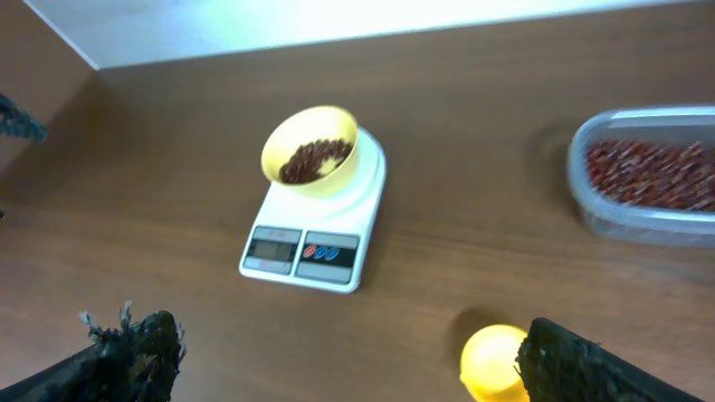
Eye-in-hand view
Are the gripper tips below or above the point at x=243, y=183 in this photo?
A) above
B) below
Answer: B
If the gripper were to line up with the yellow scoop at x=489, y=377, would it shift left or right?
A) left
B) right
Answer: B
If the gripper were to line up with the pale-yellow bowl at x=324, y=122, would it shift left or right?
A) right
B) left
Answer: B
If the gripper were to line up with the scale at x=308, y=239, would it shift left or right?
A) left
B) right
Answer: A
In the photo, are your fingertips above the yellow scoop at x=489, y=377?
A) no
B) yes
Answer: B
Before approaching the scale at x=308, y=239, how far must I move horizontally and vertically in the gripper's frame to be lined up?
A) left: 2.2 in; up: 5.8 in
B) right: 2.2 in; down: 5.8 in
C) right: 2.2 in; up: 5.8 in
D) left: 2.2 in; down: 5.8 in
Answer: D
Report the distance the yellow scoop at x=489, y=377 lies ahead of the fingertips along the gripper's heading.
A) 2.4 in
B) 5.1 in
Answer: B
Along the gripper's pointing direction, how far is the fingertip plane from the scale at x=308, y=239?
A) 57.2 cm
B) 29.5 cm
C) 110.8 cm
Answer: B
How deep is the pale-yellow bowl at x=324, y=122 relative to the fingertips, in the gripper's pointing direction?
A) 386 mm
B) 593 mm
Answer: A
